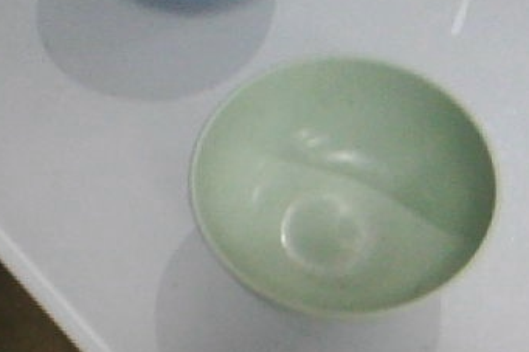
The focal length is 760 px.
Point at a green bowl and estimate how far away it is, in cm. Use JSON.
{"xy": [345, 174], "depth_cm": 37.7}
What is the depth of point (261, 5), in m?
0.45
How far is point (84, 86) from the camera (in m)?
0.42
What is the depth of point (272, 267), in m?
0.35
